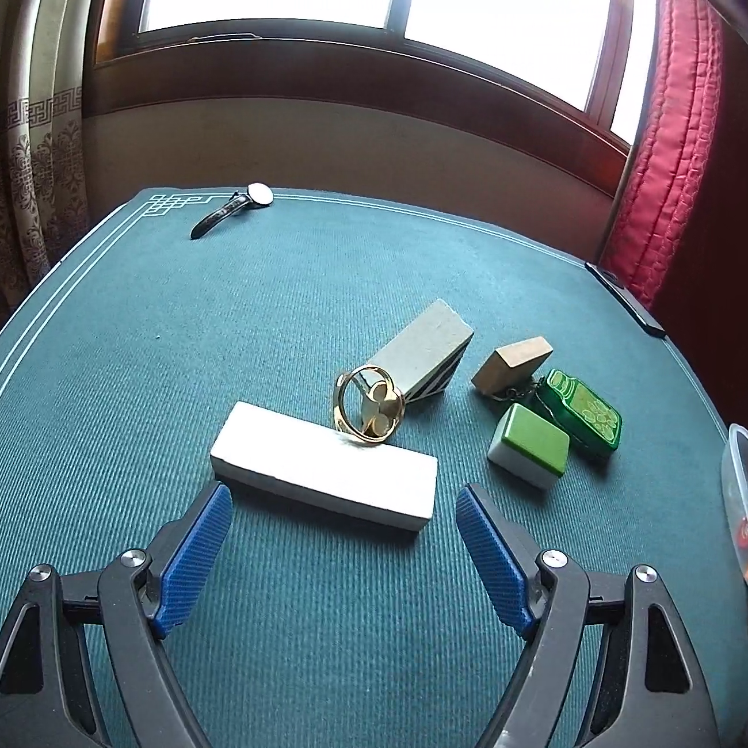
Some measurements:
Centring the small green block at (530, 435) horizontally in the photo means moving it to the left.
Centring the plain wooden block at (511, 365) horizontally in the photo means moving it to the left.
In the camera's frame, moving the white block at (284, 455) to where the plain wooden block at (511, 365) is takes 112 millimetres right, 39 millimetres up and 37 millimetres forward.
